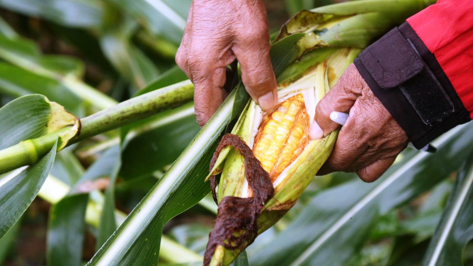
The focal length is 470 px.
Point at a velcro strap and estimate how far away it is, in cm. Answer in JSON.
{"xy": [407, 76], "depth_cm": 38.7}
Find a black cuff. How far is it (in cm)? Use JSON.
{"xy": [411, 85], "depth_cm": 39.3}
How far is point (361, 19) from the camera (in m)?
0.465
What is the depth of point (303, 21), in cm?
45.8
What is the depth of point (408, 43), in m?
0.391
